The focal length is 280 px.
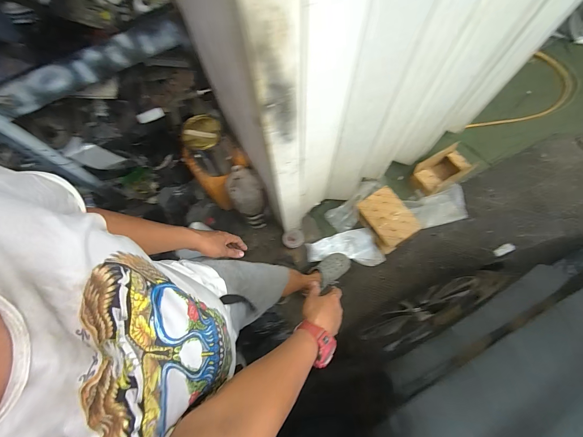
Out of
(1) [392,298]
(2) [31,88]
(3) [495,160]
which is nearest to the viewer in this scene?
(2) [31,88]

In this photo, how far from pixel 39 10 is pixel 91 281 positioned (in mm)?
952

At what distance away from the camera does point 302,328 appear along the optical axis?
0.496 m

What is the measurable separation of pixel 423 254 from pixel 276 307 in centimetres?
79.7

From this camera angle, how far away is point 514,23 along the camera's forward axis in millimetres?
813

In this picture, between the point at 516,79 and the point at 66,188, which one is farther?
the point at 516,79

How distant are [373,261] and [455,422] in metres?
0.974

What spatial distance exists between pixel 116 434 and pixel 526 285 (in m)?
0.888

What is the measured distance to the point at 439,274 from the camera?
140.3 cm

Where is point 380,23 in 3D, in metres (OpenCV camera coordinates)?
(0.188, -0.412, 0.585)

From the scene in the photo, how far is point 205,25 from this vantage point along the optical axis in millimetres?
844

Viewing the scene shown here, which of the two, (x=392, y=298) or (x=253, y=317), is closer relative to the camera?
(x=253, y=317)

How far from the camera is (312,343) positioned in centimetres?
45.8

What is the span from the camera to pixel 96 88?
0.940 metres

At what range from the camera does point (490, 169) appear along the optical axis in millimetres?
1608

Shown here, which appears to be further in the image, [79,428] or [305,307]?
[305,307]

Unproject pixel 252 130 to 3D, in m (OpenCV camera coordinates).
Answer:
(-0.162, -0.367, 1.158)

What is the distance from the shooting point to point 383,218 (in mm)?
1381

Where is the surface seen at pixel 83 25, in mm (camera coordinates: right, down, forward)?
(-585, -544, 778)

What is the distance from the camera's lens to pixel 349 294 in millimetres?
1457

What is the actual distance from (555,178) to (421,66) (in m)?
1.380

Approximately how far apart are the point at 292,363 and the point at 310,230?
3.720ft

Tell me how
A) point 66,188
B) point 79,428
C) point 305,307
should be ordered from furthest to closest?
point 305,307, point 66,188, point 79,428
